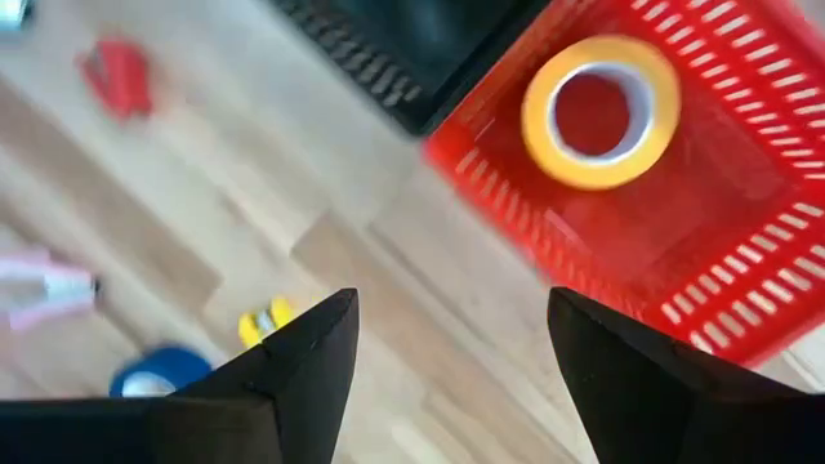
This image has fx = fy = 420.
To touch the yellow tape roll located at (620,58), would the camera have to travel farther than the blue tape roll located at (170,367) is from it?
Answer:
No.
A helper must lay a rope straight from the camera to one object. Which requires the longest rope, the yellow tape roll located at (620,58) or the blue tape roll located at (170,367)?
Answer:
The blue tape roll.
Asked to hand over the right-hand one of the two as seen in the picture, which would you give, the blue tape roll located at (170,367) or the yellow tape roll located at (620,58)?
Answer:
The yellow tape roll.
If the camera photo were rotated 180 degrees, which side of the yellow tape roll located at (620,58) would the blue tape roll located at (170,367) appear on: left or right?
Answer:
Right.
